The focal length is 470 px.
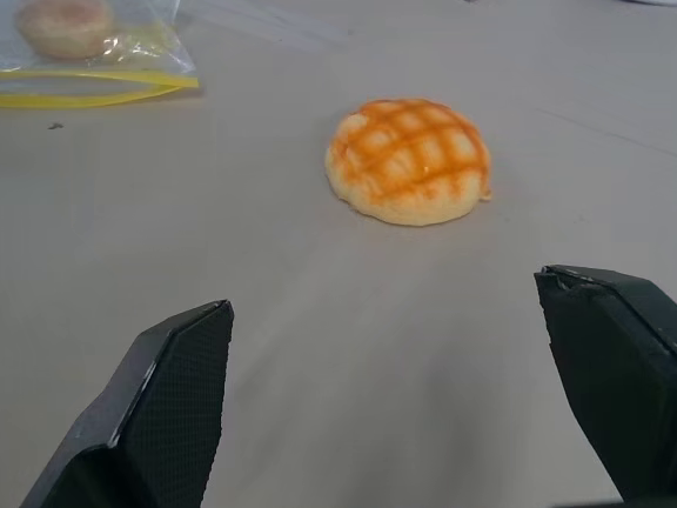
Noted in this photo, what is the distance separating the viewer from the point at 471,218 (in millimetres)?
252

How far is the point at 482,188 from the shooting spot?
9.75 inches

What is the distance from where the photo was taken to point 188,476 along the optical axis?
0.241 ft

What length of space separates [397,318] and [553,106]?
0.804ft

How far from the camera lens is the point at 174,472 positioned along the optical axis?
0.227ft

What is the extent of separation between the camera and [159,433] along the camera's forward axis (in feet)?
0.219

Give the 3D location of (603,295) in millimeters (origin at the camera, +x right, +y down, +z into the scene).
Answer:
(44, 7, 76)

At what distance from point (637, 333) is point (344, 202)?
0.632ft

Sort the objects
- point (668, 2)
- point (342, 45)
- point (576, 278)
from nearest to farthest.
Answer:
point (576, 278)
point (342, 45)
point (668, 2)

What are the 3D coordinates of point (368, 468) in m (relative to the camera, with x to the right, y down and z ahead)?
(0.010, 0.074, 0.158)

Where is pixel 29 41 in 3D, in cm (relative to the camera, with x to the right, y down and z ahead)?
(-20.0, -13.8, 30.0)

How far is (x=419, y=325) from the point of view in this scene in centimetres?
20.0

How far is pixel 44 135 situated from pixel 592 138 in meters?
0.351

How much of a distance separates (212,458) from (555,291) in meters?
0.073

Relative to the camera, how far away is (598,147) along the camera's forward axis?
12.44 inches

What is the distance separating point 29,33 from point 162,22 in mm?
87

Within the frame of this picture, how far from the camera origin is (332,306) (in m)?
0.204

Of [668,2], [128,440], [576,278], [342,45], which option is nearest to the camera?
[128,440]

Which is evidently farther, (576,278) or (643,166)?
(643,166)

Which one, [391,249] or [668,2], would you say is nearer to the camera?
[391,249]

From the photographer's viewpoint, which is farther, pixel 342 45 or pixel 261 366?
pixel 342 45

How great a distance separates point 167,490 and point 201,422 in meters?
0.016

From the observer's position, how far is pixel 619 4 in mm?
532
